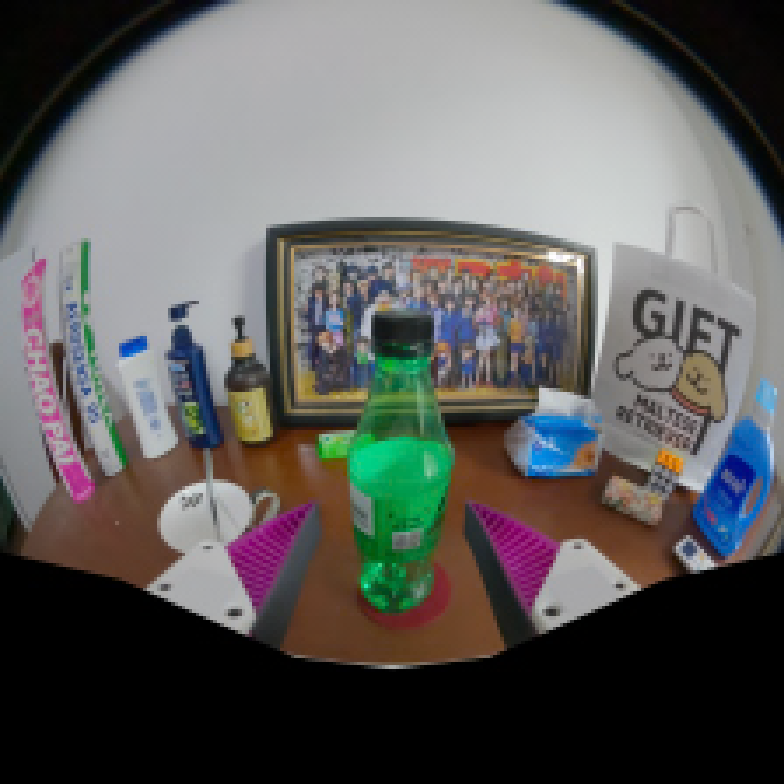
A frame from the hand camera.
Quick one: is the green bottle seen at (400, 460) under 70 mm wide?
yes
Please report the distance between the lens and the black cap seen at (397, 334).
136 mm
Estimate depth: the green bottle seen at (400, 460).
150 mm
